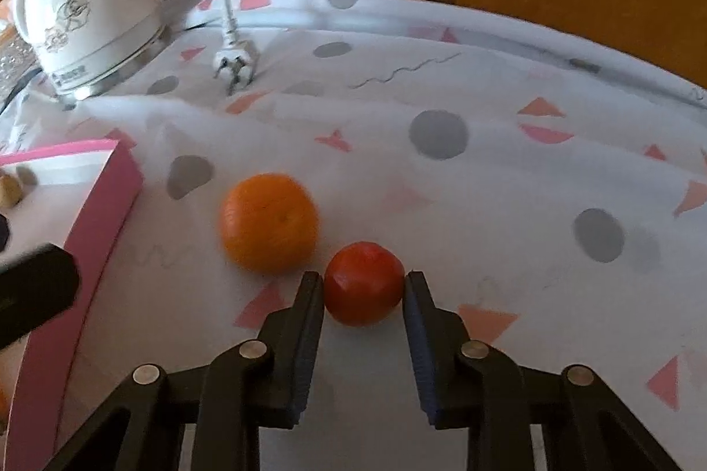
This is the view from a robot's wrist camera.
Measure the width of the small round fruit @ (268,217) from the image.
=> 39 millimetres.
Please tell me whether the red tomato or the shallow pink-rimmed box is farther from the camera.
=> The shallow pink-rimmed box.
